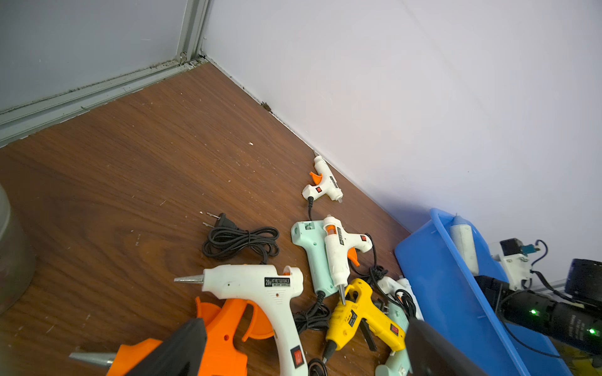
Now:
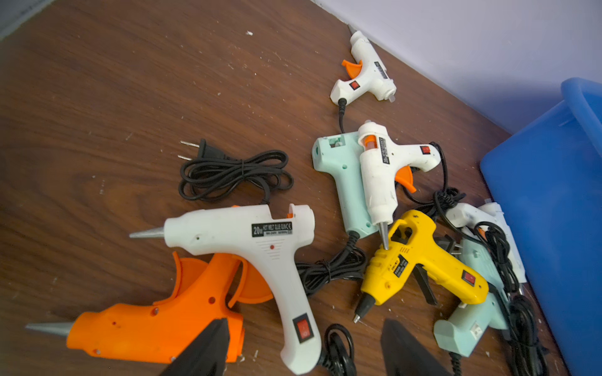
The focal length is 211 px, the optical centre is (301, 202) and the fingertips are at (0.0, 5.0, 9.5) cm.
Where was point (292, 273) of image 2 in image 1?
[289, 315]
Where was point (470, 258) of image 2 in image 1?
[394, 316]
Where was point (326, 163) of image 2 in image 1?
[303, 239]
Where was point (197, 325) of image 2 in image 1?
[216, 358]
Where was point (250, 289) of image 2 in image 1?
[258, 328]
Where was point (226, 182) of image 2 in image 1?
[236, 246]
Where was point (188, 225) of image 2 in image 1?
[222, 274]
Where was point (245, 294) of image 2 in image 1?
[254, 331]
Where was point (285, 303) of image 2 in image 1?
[284, 338]
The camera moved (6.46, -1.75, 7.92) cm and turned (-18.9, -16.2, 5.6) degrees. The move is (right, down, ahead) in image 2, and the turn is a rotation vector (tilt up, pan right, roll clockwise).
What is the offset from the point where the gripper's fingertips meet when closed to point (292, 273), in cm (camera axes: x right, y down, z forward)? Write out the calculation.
Same point in image 1: (289, 315)
Lens distortion: small
Corrected for the turn = (289, 315) rotated by (18.9, 16.2, -5.6) degrees = (355, 236)
Shift in x = 355 − 292 = 63 px
Pixels from centre = 355 − 301 = 54 px
Depth = (focal length × move right − pixels from centre × move ahead) ÷ shift = (211 × 6.46 − 54 × 7.92) ÷ 63 = (1363.06 − 427.68) ÷ 63 = 935.38 ÷ 63 = 14.8 cm
Right of the camera ≈ -0.6 cm
Down from the camera ≈ 4.6 cm
From the fingertips = (right, down, depth) − fingertips = (-0.6, 4.6, 14.8) − (0.0, 5.0, 9.5) = (-0.6, -0.4, 5.3) cm
Is that point where the fingertips would close? no
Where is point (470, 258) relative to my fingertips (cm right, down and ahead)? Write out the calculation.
Same point in image 1: (394, 316)
Lens distortion: small, but non-square pixels can throw off triangulation
Depth ≈ 25.2 cm
Right of the camera ≈ 20.3 cm
Down from the camera ≈ 6.1 cm
From the fingertips = (right, down, depth) − fingertips = (20.3, 6.1, 25.2) − (0.0, 5.0, 9.5) = (20.3, 1.1, 15.7) cm
Is that point where the fingertips would close? no
